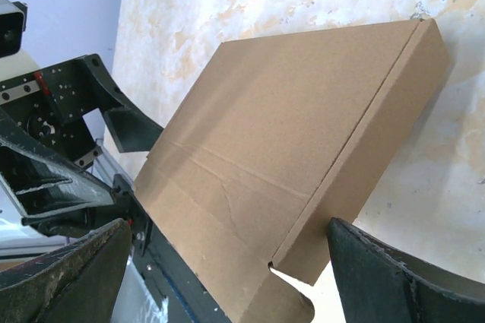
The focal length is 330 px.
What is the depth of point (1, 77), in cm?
26.3
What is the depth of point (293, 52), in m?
0.205
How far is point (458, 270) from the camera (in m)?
0.168
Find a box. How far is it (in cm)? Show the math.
Location: (285, 134)
Edge pixels: (204, 284), (343, 28)
Size in pixels = √((343 − 204)² + (284 − 28)²) = 291 px
Physical size ≈ 15.6 cm
Distance = focal length × physical size / size in pixels = 330 × 15.6 / 291 = 17.7 cm
